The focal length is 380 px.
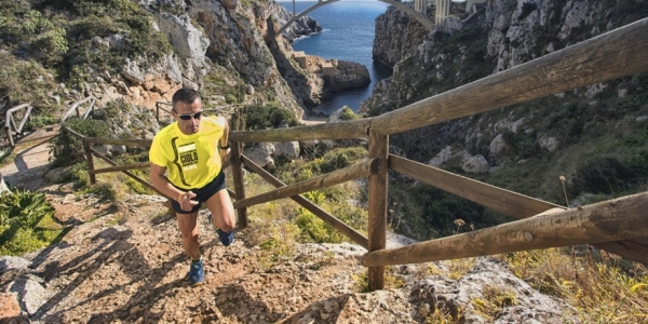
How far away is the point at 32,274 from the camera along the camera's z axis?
3.69 metres

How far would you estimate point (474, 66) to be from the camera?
29203mm

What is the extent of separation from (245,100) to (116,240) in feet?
86.6

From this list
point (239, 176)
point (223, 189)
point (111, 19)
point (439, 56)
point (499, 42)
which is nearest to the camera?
point (223, 189)

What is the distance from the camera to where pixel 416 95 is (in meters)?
31.8

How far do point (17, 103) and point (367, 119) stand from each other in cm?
1489

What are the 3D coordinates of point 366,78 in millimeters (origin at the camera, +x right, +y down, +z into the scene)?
(7472, -14660, 66812)

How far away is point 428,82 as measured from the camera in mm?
31703

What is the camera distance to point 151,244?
406 cm

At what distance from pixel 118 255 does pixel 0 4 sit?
71.0ft

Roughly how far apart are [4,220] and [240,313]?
4.18m

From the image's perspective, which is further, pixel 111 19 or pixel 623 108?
pixel 111 19

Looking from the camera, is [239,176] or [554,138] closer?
[239,176]

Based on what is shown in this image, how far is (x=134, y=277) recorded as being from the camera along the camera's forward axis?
3531mm

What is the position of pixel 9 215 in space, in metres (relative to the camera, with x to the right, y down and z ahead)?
(-4.29, 0.73, 5.20)

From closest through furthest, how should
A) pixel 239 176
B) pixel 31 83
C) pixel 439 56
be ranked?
1. pixel 239 176
2. pixel 31 83
3. pixel 439 56

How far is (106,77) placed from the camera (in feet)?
56.9

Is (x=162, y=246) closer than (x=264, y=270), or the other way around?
(x=264, y=270)

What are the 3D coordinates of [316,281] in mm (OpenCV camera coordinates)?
(-53, 896, 2863)

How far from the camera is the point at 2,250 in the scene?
445 cm

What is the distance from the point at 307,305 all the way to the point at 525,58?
25032mm

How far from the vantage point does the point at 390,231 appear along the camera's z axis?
4.91m

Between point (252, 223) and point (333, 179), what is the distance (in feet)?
6.47
